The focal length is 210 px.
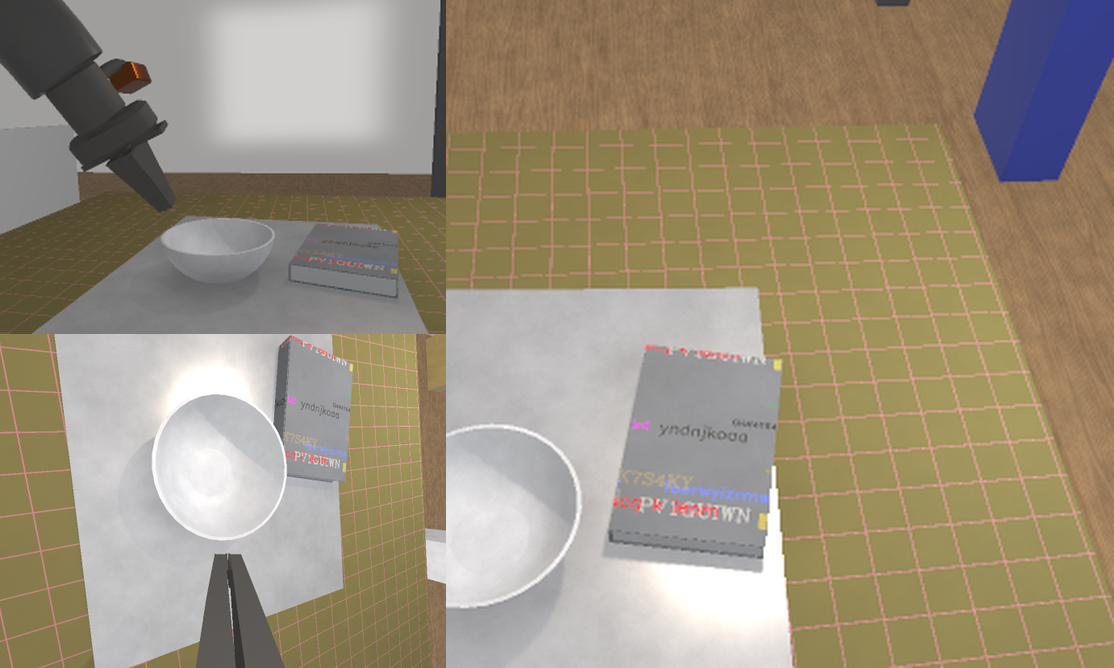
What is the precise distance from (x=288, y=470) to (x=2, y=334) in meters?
0.300

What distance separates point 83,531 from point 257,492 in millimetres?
184

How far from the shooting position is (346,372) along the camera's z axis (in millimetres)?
307

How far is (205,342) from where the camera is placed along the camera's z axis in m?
0.239

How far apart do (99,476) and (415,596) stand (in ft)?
2.000

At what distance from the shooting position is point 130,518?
0.209 metres

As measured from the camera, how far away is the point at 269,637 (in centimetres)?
8.2

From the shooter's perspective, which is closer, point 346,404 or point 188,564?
point 188,564

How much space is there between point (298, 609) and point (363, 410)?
1.109ft

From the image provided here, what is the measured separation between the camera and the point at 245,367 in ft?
0.860

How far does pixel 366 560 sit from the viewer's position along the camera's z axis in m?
0.373

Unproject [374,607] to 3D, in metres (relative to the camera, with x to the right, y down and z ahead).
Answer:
(0.270, 0.191, 0.386)

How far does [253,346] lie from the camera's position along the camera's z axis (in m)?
0.266

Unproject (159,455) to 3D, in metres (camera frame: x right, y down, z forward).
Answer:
(-0.058, -0.041, 0.185)

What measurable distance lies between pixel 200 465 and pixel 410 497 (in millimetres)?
435

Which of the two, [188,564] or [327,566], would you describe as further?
[327,566]

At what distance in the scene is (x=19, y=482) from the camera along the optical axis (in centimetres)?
17.2

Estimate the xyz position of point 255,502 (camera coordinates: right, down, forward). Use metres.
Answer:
(0.036, 0.002, 0.241)

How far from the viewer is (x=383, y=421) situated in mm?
385

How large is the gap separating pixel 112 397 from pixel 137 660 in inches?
10.64
